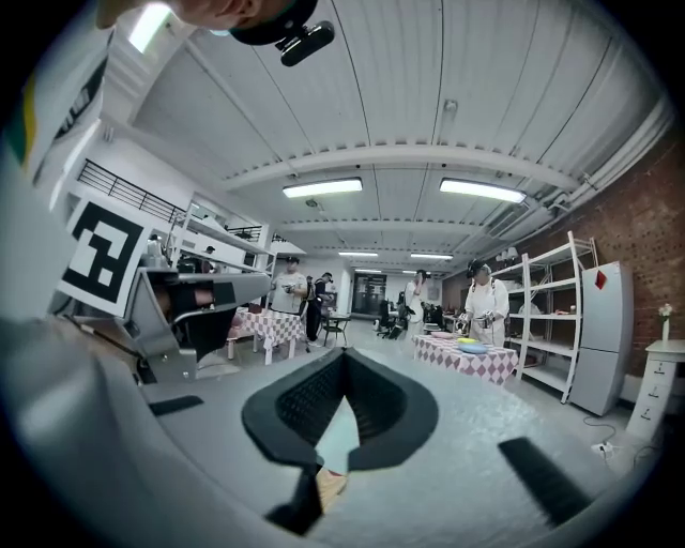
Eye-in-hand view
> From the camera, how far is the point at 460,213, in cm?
283.8 centimeters
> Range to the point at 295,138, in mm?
1720 millimeters
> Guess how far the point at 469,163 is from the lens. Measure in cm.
145.3 centimeters
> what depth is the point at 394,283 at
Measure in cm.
614.9 centimeters
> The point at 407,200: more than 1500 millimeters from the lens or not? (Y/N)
Y
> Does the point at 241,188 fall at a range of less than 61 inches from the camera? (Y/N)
N
